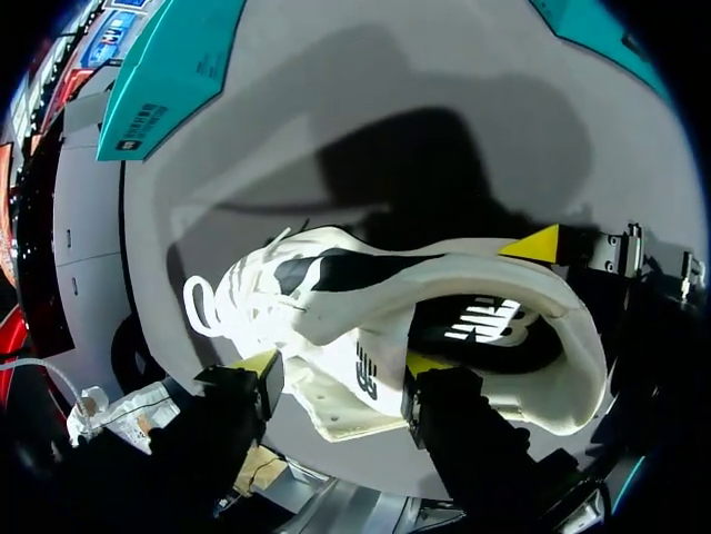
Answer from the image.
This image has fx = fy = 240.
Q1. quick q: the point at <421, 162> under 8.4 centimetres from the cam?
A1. Nope.

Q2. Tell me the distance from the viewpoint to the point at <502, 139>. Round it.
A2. About 13 centimetres.

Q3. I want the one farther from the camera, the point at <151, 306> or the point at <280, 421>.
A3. The point at <151, 306>.

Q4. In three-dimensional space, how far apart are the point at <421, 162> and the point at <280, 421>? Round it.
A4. About 38 centimetres.

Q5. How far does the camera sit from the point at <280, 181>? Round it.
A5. About 21 centimetres.

